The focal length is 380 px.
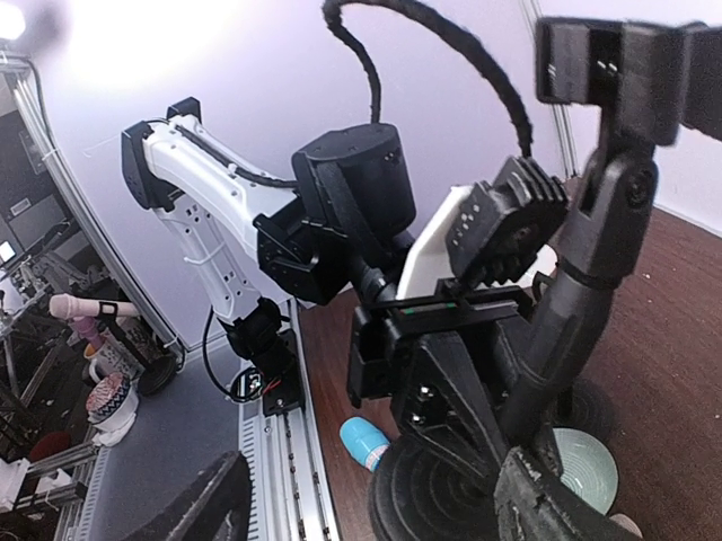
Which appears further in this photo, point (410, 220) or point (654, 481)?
point (654, 481)

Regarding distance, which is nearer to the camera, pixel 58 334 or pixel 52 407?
pixel 52 407

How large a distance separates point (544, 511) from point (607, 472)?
27.8cm

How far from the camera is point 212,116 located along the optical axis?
620 mm

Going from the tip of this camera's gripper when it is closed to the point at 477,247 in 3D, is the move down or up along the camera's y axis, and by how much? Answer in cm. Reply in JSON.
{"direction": "up", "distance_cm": 6.2}

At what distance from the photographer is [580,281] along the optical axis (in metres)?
0.096

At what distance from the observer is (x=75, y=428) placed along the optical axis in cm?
205.4

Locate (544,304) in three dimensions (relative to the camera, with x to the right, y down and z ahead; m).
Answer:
(0.054, 0.011, 0.107)

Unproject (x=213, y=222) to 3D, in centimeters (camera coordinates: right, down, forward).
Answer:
(-19.5, -5.8, 46.1)

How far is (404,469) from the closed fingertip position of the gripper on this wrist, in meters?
0.103

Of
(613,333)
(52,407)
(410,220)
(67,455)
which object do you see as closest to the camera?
(410,220)

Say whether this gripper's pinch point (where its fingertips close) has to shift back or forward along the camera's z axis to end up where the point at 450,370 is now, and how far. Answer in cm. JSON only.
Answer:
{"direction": "forward", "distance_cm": 5.7}

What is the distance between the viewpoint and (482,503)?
0.540 feet

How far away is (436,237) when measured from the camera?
6.41 inches

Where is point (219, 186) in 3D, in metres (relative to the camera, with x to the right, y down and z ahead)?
(-0.125, -0.069, 0.305)

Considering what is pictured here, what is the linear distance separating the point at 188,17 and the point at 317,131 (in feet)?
1.088

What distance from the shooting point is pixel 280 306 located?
2.639 ft

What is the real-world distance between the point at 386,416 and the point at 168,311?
1.785 ft

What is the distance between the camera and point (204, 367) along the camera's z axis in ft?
2.357

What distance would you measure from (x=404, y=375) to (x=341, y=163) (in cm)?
11.3

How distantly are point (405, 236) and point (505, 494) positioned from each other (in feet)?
0.574

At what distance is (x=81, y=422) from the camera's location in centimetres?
209.1

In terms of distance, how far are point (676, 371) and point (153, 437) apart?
81.3cm

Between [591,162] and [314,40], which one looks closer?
[591,162]

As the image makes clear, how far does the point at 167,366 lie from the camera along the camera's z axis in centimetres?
73.7

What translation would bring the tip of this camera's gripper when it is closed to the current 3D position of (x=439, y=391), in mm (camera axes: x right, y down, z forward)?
(31, 1, 70)

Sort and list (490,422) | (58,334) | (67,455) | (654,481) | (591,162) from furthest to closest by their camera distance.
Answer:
(58,334) → (67,455) → (654,481) → (490,422) → (591,162)
